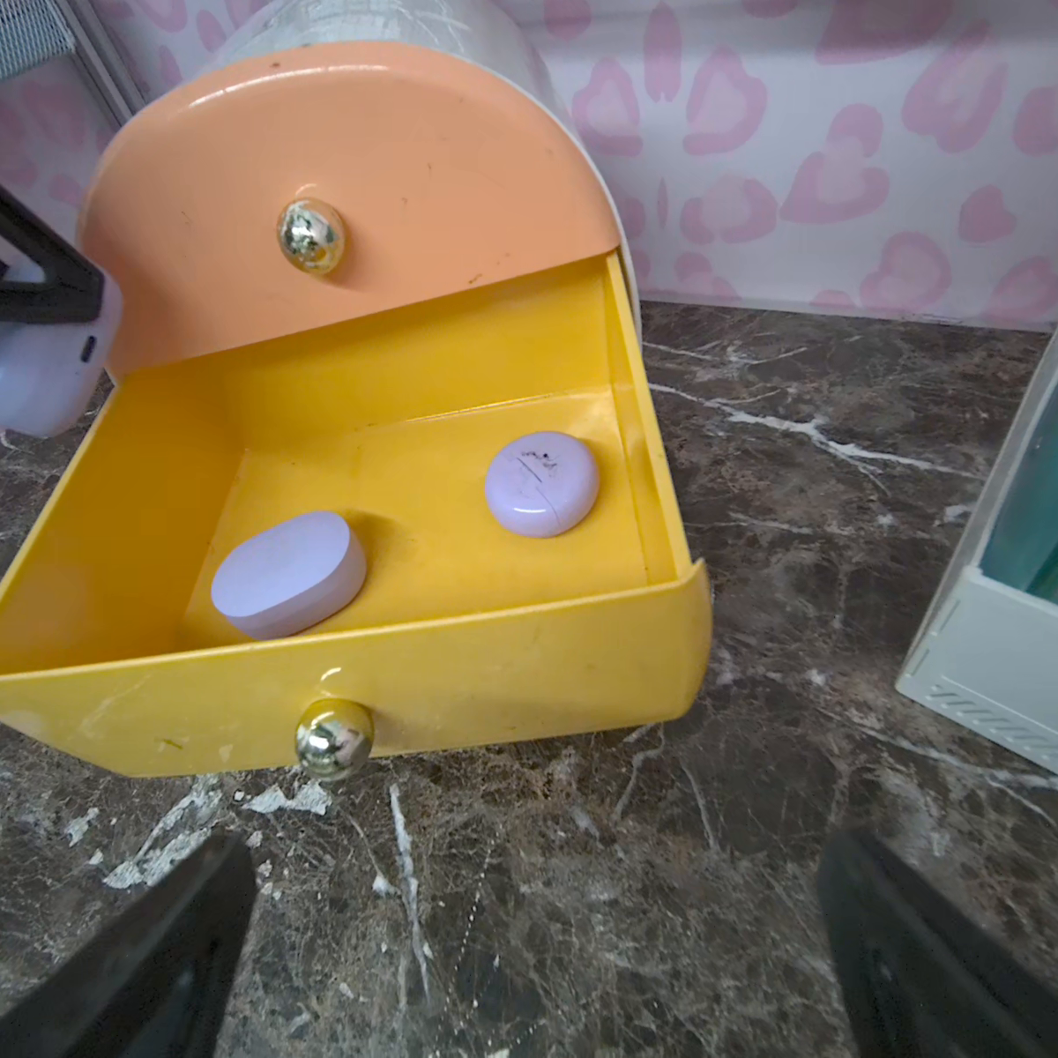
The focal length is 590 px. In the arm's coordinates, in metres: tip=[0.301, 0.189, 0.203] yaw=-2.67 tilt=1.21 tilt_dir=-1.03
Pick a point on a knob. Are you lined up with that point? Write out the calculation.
Knob: pixel (337, 729)
Where the gripper would land if lowered straight down: (620, 1014)
Offset right in the picture ≈ -0.067 m
Offset up in the picture ≈ 0.050 m
Picture right, in the arm's axes = (cos(yaw), sin(yaw)) = (cos(-2.67), sin(-2.67)) = (-0.891, -0.454)
Picture up, in the arm's axes = (-sin(yaw), cos(yaw)) = (0.454, -0.891)
Move = offset right × picture right + offset up × picture up = -0.067 × (-0.891, -0.454) + 0.050 × (0.454, -0.891) = (0.082, -0.014) m
New position = tip + move = (0.301, 0.189) + (0.082, -0.014) = (0.383, 0.175) m
Length of the move = √(0.082² + (-0.014)²) = 0.083 m
Lined up (within 0.02 m)? 0.083 ≥ 0.02, so no
